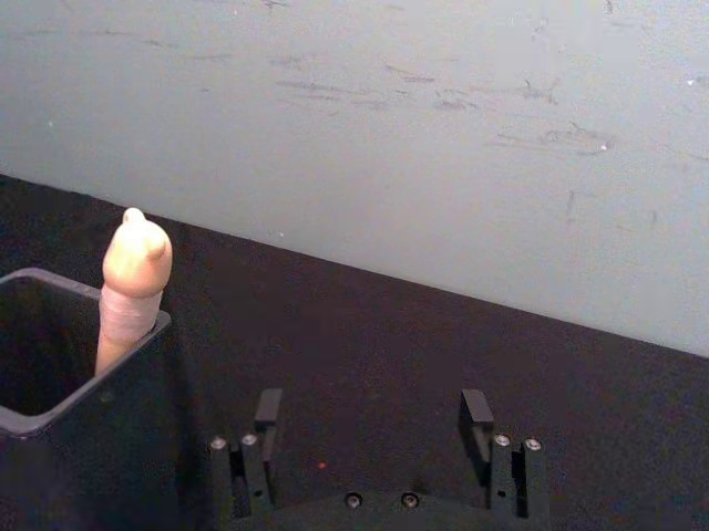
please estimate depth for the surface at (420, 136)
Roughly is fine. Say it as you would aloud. thirty-seven centimetres
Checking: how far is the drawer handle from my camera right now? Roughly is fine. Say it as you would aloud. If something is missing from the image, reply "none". none
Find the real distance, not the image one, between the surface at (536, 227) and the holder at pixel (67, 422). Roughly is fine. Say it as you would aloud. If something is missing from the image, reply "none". thirty-five centimetres
